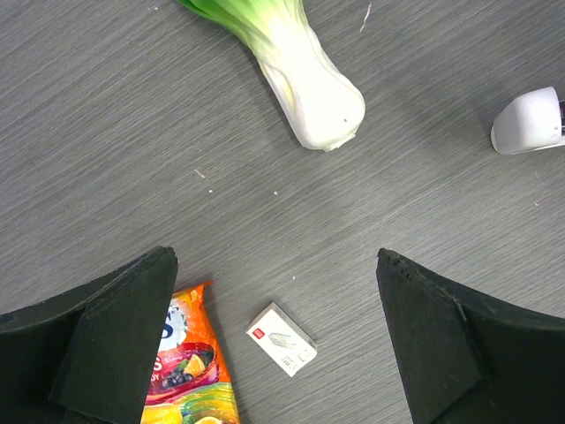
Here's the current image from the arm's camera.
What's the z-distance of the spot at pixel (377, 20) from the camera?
27.7 cm.
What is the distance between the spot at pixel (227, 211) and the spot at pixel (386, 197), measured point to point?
13.3 cm.
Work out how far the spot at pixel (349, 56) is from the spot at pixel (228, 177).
14.0 cm.
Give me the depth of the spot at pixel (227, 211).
29.5 cm.
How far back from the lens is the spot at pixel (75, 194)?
30.6 cm.
